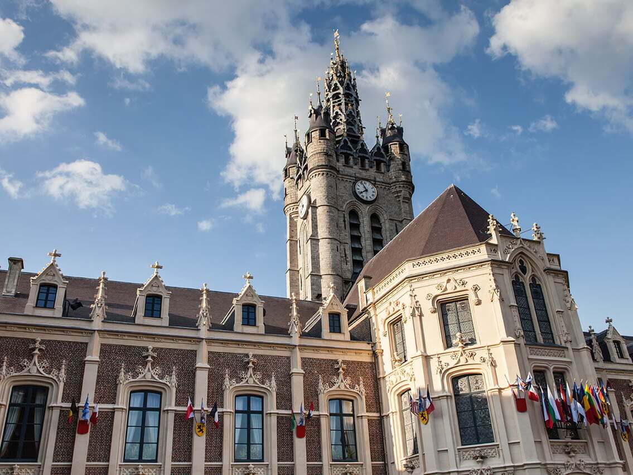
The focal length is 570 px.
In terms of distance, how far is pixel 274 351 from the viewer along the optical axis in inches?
931

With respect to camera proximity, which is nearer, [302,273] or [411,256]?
[411,256]

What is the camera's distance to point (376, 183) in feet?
154

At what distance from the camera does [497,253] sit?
22.7 metres

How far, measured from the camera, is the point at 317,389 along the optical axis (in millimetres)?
23484

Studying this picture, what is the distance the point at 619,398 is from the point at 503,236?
10.8 meters

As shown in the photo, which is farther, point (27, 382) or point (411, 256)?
point (411, 256)

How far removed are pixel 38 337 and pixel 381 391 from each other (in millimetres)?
13663

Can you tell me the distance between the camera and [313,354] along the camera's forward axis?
24234mm

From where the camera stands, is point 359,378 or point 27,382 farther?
point 359,378

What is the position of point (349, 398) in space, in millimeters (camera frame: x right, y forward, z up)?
(1405, 23891, -6767)

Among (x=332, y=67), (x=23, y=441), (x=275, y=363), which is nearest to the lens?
(x=23, y=441)

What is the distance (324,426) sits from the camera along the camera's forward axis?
22703mm

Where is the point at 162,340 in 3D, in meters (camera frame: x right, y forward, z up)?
(-6.05, 22.28, -4.04)

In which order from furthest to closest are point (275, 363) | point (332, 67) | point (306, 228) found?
point (332, 67) > point (306, 228) > point (275, 363)

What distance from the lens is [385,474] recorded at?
22.7 m

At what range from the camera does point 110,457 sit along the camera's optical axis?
1964 centimetres

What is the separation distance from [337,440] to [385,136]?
34251mm

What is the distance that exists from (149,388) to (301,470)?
6540mm

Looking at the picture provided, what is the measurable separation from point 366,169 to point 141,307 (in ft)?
92.7

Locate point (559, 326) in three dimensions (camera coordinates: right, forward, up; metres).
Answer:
(9.49, 22.27, -3.47)

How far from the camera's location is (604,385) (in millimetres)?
26469

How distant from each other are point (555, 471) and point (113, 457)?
14929mm
